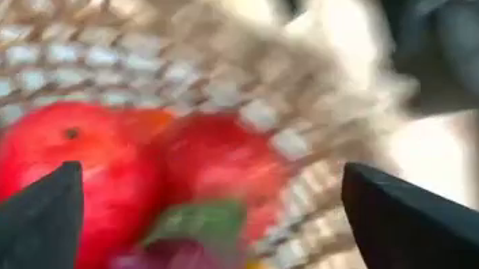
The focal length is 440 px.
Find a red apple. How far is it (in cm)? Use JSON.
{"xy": [71, 132], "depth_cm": 19.2}
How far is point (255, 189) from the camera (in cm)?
23.0
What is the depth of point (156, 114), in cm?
28.0
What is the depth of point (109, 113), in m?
0.212
